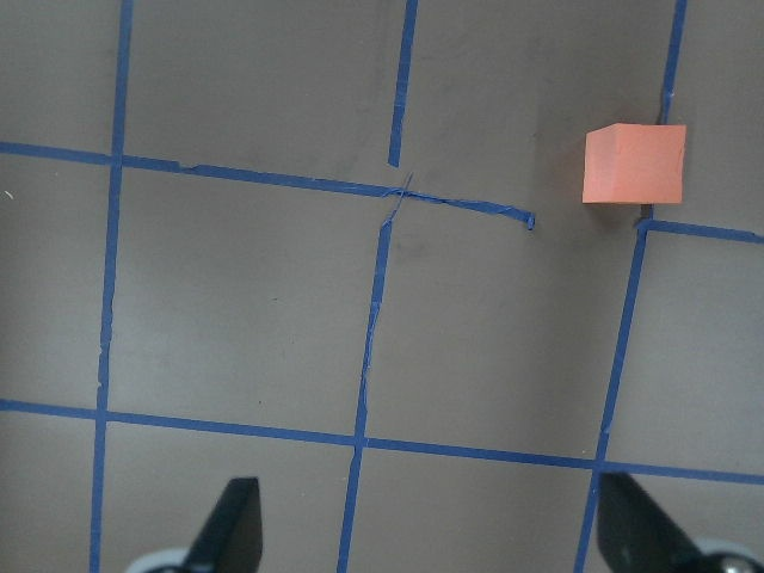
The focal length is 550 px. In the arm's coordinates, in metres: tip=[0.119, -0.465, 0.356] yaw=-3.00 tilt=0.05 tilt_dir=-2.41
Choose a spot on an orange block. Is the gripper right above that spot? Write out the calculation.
Orange block: pixel (635, 164)
Spot straight below the gripper: (385, 322)
Gap right in the picture: about 0.200 m
Gap up in the picture: about 0.131 m
Picture right, in the arm's axes = (cos(yaw), sin(yaw)) = (cos(-3.00), sin(-3.00)) = (-0.990, -0.141)
Picture up, in the arm's axes = (-sin(yaw), cos(yaw)) = (0.141, -0.990)
Move = gap right * picture right + gap up * picture up = 0.200 * (-0.990, -0.141) + 0.131 * (0.141, -0.990) = (-0.180, -0.158) m
New position = tip + move = (0.119, -0.465) + (-0.180, -0.158) = (-0.061, -0.623) m
Length of the move = sqrt((-0.180)^2 + (-0.158)^2) = 0.240 m
Lined up (within 0.02 m)? 0.240 >= 0.02, so no
